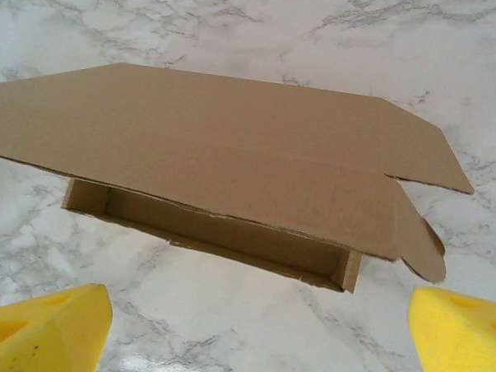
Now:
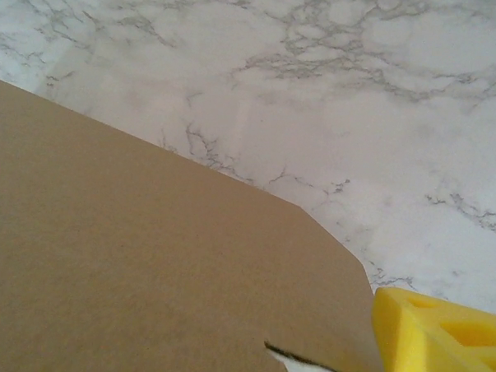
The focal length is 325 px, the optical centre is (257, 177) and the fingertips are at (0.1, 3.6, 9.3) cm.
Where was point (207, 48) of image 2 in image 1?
[289, 17]
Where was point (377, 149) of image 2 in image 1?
[448, 63]
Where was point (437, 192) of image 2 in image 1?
out of view
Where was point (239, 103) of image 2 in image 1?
[323, 51]
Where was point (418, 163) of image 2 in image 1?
[487, 67]
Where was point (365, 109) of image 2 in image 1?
[430, 35]
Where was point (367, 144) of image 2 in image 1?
[437, 61]
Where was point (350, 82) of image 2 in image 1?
[413, 19]
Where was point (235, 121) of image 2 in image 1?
[322, 65]
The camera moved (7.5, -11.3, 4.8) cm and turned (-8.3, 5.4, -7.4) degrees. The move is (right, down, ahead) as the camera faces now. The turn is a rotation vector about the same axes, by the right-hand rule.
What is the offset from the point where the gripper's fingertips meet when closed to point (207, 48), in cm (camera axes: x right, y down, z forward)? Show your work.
Same point in image 1: (289, 17)
Lens distortion: small
With the camera's turn undone = (289, 17) rotated by (8.3, -5.4, 7.4) degrees = (285, -41)
Disparity in y = -41 - 48 = -89 px
Pixels from centre = -41 - 177 = -218 px
Depth = (focal length * move down - pixels from centre * move ahead) / disparity = (325 * (-11.3) - (-218) * 4.8) / (-89) = (-3672.5 - (-1046.4)) / (-89) = -2626.1 / (-89) = 29.5 cm
Right of the camera = (x - centre x) * depth / focal length = (207 - 257) * 29.5 / 325 = -4.5 cm
Down from the camera = (y - centre y) * depth / focal length = (48 - 177) * 29.5 / 325 = -11.7 cm
Offset = (right, down, depth) - fingertips = (-4.5, -11.7, 29.5) - (0.1, 3.6, 9.3) = (-4.6, -15.3, 20.2) cm
Is that point where the fingertips would close? no
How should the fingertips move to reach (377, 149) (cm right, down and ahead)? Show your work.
Same point in image 1: (448, 63)
Lens distortion: small
With the camera's turn undone = (448, 63) rotated by (8.3, -5.4, 7.4) degrees = (434, 39)
Disparity in y = 39 - 149 = -110 px
Pixels from centre = 39 - 177 = -138 px
Depth = (focal length * move down - pixels from centre * move ahead) / disparity = (325 * (-11.3) - (-138) * 4.8) / (-110) = (-3672.5 - (-662.4)) / (-110) = -3010.1 / (-110) = 27.4 cm
Right of the camera = (x - centre x) * depth / focal length = (377 - 257) * 27.4 / 325 = 10.1 cm
Down from the camera = (y - centre y) * depth / focal length = (149 - 177) * 27.4 / 325 = -2.4 cm
Offset = (right, down, depth) - fingertips = (10.1, -2.4, 27.4) - (0.1, 3.6, 9.3) = (10.0, -6.0, 18.1) cm
Is that point where the fingertips would close? no
